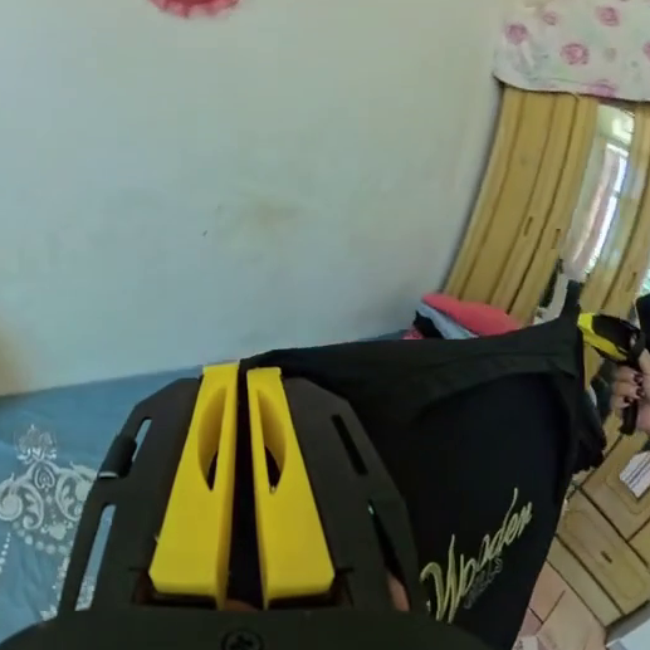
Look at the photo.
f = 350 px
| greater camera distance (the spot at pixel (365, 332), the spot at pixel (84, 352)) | the spot at pixel (365, 332) |
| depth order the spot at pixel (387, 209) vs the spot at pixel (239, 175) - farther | the spot at pixel (387, 209) |
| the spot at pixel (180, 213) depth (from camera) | 0.932 m |
